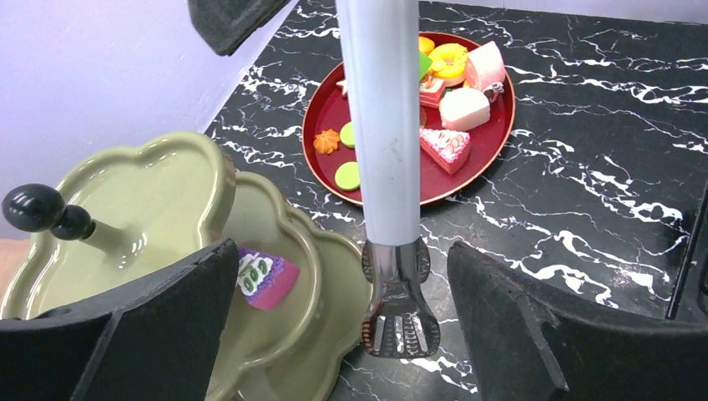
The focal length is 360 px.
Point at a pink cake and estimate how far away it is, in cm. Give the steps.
Pixel: (269, 273)
Edges: (256, 307), (270, 254)
Apparent size = sqrt((270 - 256)^2 + (307 - 254)^2) = 55 px
Real size: about 4.8 cm
Depth = focal length * real size / apparent size = 360 * 4.8 / 55 = 31.4 cm
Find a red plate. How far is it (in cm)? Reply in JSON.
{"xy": [328, 109], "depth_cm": 58.8}
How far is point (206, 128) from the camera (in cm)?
67.4
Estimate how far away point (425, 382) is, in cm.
38.6
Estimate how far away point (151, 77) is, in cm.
58.6
